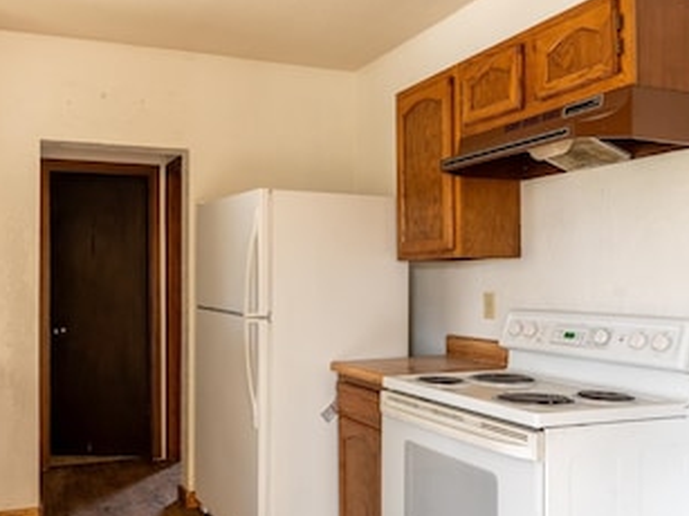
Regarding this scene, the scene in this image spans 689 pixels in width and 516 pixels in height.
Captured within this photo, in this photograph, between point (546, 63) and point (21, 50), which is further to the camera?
point (21, 50)

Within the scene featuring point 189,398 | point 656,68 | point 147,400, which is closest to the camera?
point 656,68

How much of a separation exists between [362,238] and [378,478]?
103 centimetres

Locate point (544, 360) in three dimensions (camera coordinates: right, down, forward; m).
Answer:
(0.72, 0.38, 2.65)

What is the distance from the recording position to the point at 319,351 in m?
2.99

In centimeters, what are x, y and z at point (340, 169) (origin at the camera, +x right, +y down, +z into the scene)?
(-5, -52, 410)

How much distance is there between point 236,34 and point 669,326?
7.75ft

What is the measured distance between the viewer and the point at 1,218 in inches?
126

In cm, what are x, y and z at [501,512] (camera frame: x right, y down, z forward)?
(43, 71, 198)

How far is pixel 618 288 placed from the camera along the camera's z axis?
2.50 metres

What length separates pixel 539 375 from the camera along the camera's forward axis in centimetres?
265

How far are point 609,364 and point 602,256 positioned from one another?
1.29 ft

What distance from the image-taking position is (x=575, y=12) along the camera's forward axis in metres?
2.26

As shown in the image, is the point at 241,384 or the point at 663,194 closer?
the point at 663,194

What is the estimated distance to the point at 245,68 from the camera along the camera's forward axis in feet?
12.6

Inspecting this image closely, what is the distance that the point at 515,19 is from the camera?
301 cm

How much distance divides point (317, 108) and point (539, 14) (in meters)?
1.49

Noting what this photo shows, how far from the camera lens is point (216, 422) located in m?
3.32

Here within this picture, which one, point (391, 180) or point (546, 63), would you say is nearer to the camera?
point (546, 63)

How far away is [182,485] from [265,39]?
95.8 inches

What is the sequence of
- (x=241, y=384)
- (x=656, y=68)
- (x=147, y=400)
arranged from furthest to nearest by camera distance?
(x=147, y=400) > (x=241, y=384) > (x=656, y=68)

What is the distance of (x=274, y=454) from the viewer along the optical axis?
288 cm

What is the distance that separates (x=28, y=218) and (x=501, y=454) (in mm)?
2508
